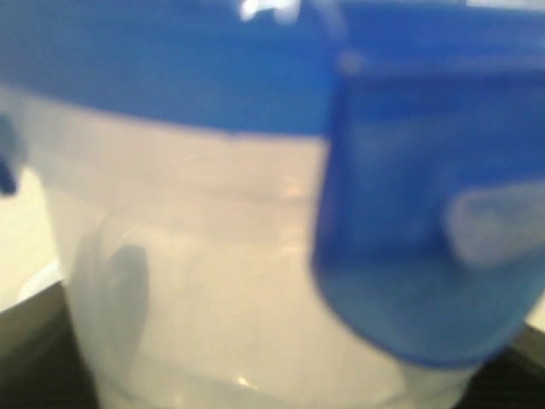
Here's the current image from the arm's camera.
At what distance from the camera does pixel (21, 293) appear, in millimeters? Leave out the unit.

274

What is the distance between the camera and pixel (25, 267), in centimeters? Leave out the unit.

29.7

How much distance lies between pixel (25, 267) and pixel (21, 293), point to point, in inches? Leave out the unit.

1.1

